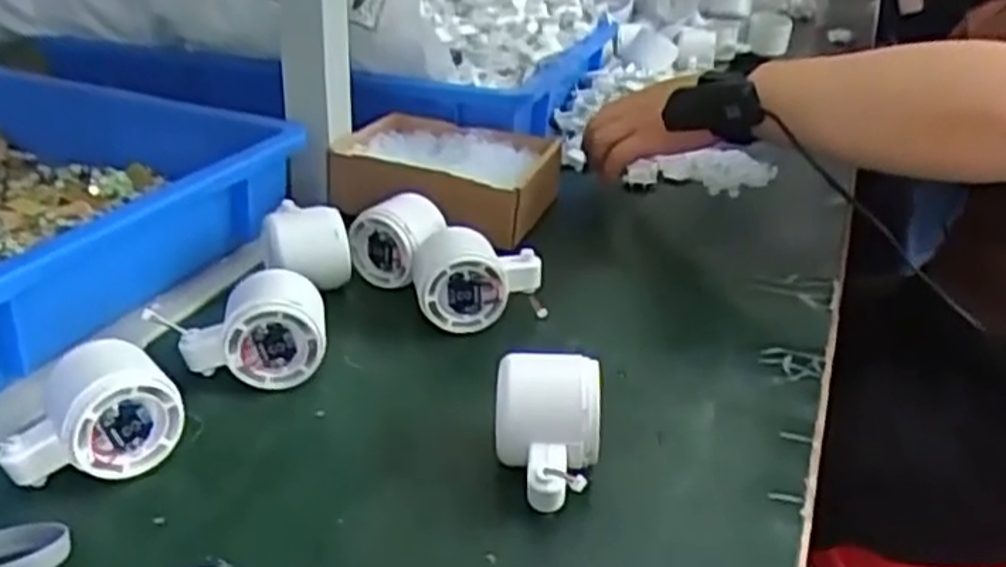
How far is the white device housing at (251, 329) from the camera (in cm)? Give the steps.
Edge pixels: (141, 317), (325, 317)
True size: about 11.1 cm
Apparent size = 325 - 141 = 184 px
Focal length: about 920 px
Distance = focal length * true size / apparent size = 920 * 11.1 / 184 = 55.5 cm
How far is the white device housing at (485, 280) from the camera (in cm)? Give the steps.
Edge pixels: (412, 280), (540, 280)
True size: about 8.7 cm
Apparent size = 540 - 412 = 128 px
Distance = focal length * true size / apparent size = 920 * 8.7 / 128 = 62.5 cm
